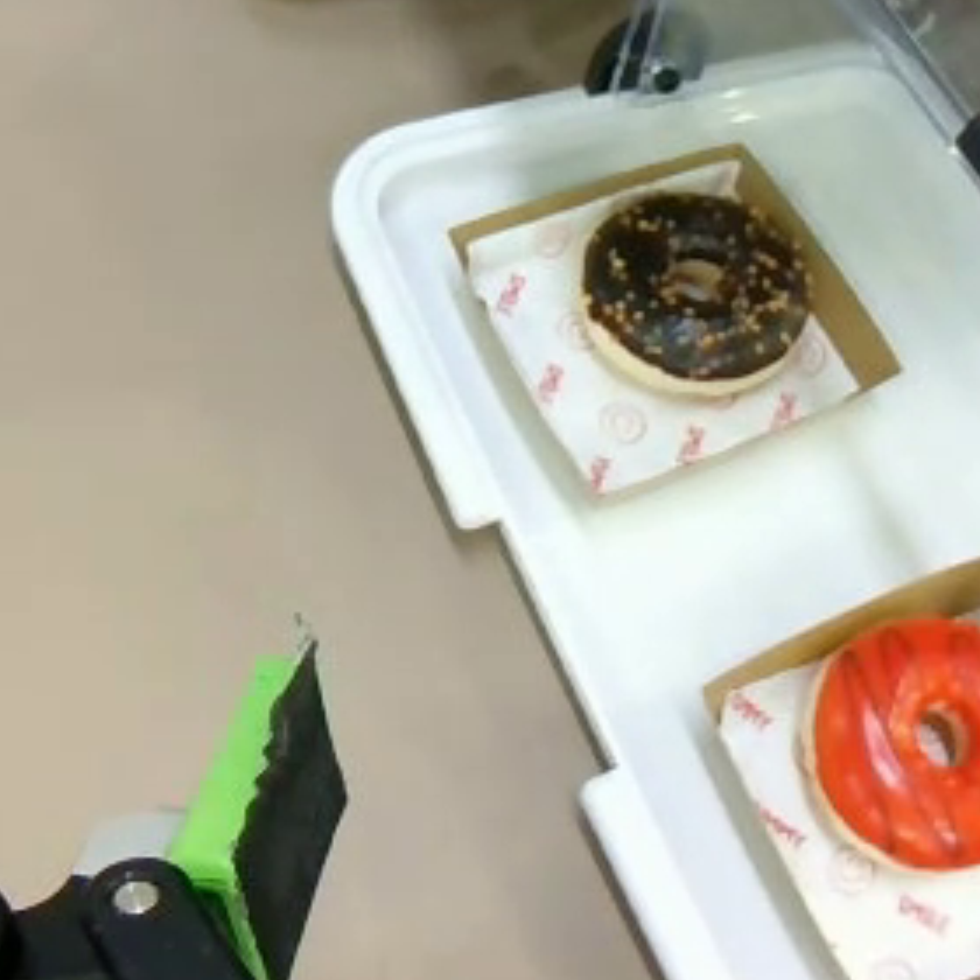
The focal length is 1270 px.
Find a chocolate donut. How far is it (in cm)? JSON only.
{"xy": [698, 288], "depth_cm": 50.5}
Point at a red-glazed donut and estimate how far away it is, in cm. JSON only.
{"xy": [908, 680], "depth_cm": 42.4}
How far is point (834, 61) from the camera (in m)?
0.611
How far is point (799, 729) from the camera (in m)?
0.431
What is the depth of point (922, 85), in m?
0.614
